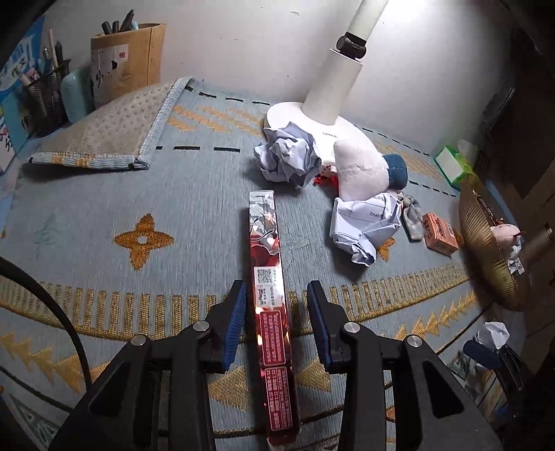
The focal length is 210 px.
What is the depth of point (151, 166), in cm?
16.1
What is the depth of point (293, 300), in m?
0.135
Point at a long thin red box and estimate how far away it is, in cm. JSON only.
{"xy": [269, 291], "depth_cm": 11.3}
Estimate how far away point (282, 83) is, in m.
0.265
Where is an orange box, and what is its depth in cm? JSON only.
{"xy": [440, 238], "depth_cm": 19.3}
